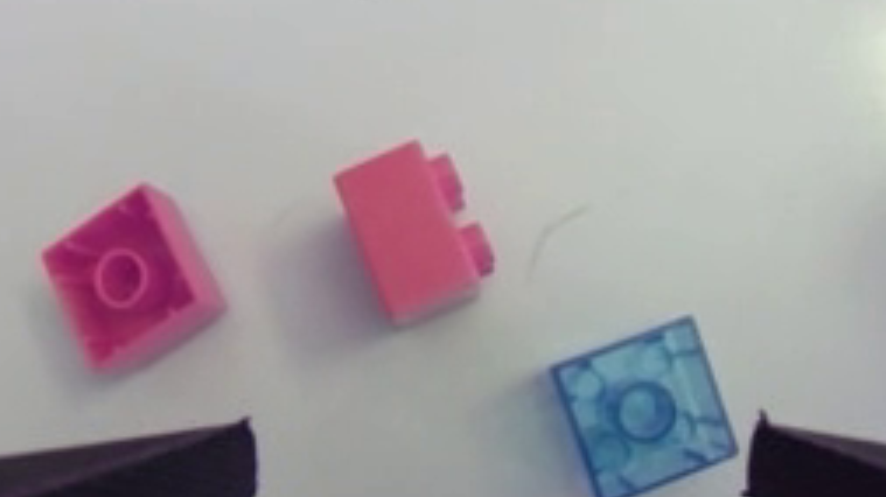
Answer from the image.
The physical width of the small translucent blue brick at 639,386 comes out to 3.1 centimetres.
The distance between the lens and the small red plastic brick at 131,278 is 16.8 centimetres.
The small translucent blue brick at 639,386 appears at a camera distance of 15.9 centimetres.
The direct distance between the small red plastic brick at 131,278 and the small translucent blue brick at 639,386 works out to 11.5 centimetres.
